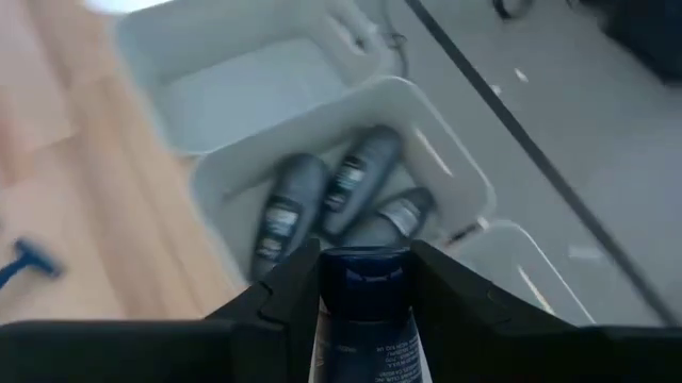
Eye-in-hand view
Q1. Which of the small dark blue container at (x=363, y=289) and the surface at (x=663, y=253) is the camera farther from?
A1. The surface at (x=663, y=253).

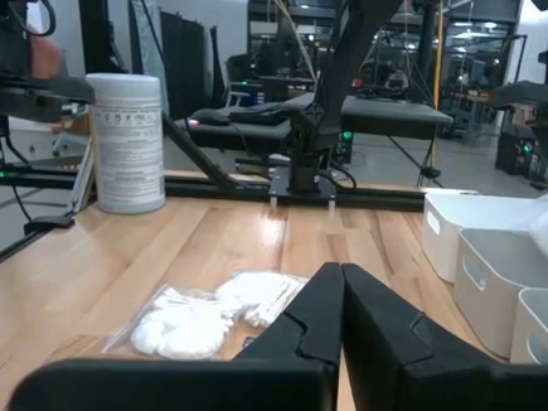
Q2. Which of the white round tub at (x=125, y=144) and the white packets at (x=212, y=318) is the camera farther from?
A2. The white round tub.

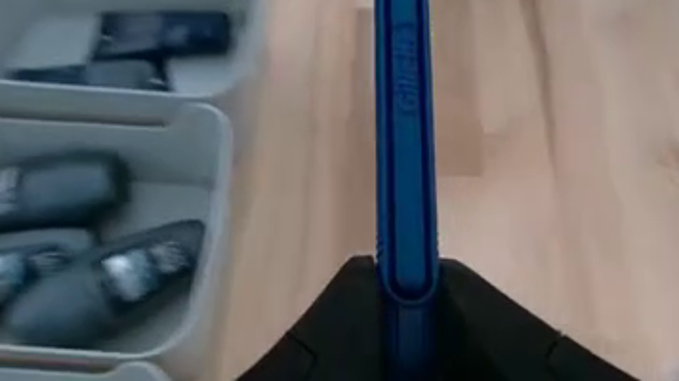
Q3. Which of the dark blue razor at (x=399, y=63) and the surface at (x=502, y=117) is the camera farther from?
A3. The surface at (x=502, y=117).

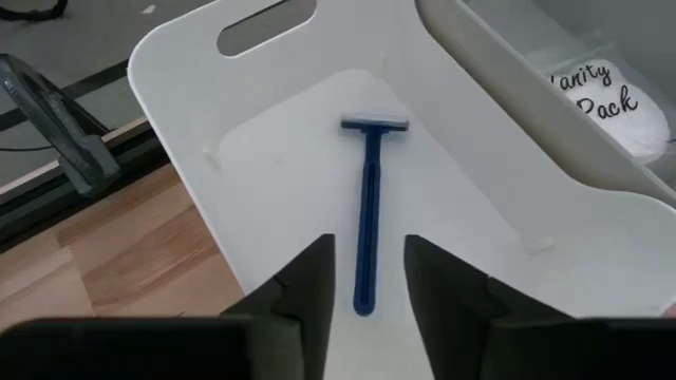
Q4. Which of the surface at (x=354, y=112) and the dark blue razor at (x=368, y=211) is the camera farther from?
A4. The surface at (x=354, y=112).

